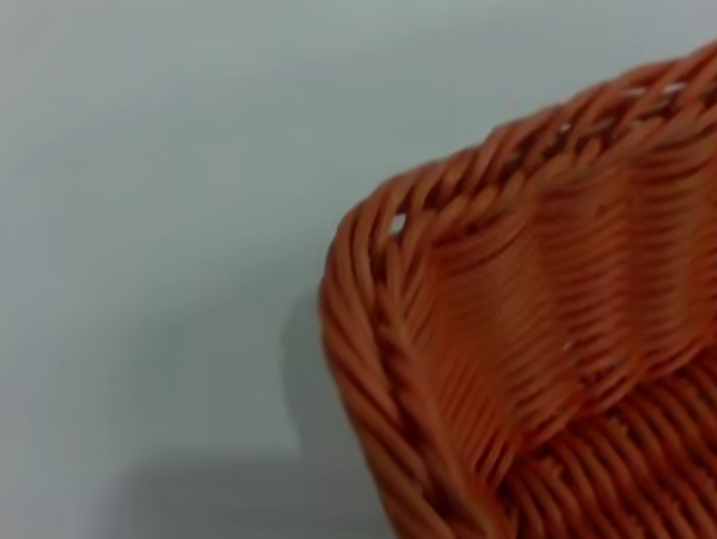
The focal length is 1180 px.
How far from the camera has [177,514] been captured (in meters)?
0.283

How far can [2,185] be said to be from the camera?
0.336m

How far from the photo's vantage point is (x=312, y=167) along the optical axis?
0.345 meters

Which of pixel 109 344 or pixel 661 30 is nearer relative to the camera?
pixel 109 344

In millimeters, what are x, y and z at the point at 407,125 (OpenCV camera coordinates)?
(15, -43, 356)

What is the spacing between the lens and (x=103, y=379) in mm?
303

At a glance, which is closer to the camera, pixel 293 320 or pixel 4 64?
pixel 293 320

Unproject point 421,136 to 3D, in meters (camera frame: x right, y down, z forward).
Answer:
(0.019, -0.039, 0.354)

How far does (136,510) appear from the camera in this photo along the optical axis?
0.283 m

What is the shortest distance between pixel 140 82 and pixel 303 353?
0.108 metres

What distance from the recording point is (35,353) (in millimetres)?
306

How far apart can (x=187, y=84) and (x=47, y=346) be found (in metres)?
0.099

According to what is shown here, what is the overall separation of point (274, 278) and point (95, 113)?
0.263ft

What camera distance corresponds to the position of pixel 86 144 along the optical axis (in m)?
0.347

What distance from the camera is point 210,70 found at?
14.39 inches

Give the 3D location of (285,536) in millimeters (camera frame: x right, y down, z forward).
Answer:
(-17, 64, 281)

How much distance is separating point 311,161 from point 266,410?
8.3 centimetres

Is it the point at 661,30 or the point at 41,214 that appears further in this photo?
the point at 661,30

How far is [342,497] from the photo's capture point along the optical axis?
0.941 feet

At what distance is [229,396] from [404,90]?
0.117m

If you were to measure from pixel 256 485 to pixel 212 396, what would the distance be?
2.8cm
